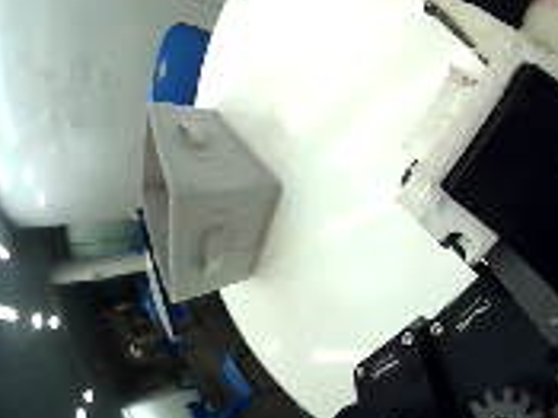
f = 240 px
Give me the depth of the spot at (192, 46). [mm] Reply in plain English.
From the lens, the spot at (192, 46) is about 892 mm away.
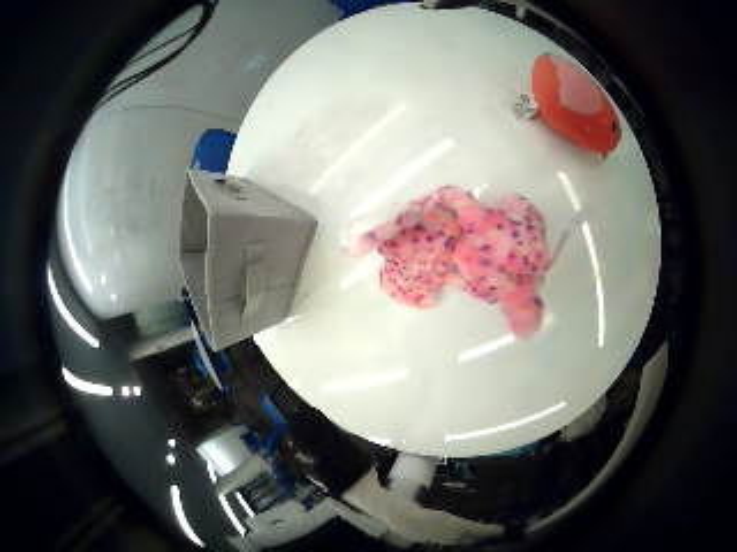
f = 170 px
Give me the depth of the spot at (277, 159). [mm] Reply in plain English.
From the lens, the spot at (277, 159) is about 293 mm away.
